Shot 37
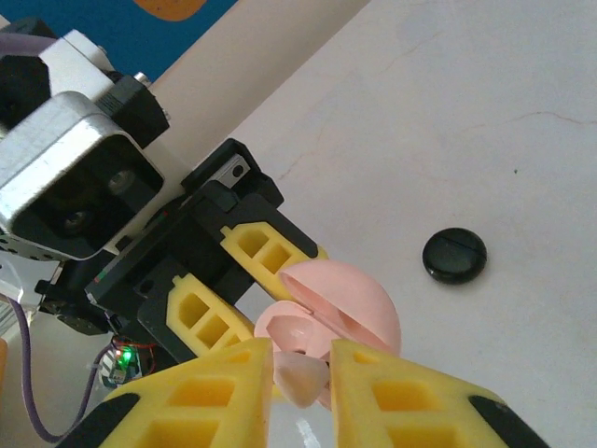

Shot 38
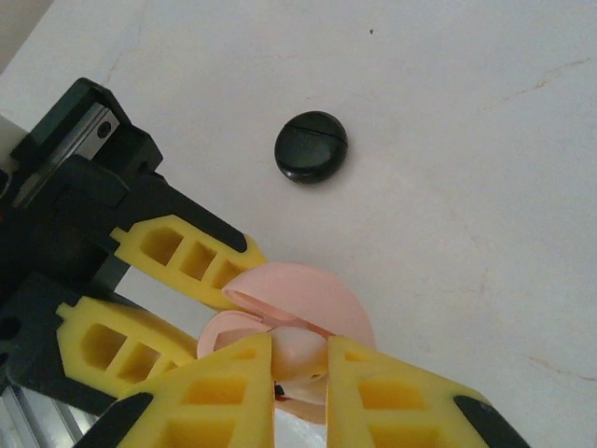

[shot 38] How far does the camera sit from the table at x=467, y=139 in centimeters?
The table at x=467, y=139 appears at a camera distance of 21.5 cm.

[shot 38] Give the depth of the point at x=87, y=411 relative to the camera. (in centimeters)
The distance from the camera to the point at x=87, y=411 is 9.9 cm.

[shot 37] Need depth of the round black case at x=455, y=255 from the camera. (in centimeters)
The photo places the round black case at x=455, y=255 at a depth of 29.4 cm.

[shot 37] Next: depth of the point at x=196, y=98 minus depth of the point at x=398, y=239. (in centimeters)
With the point at x=398, y=239 set to zero depth, the point at x=196, y=98 sits at 30.5 cm.

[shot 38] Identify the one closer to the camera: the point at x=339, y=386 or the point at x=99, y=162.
Of the point at x=339, y=386 and the point at x=99, y=162, the lower depth value goes to the point at x=339, y=386.

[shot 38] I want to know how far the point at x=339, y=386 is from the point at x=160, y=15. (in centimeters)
The actual distance between the point at x=339, y=386 and the point at x=160, y=15 is close to 41.0 cm.

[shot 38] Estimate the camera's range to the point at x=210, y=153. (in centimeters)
Measured from the camera, the point at x=210, y=153 is 28.9 cm away.

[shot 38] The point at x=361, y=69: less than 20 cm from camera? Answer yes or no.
No.

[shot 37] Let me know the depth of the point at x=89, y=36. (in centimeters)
The point at x=89, y=36 is at a depth of 53.7 cm.

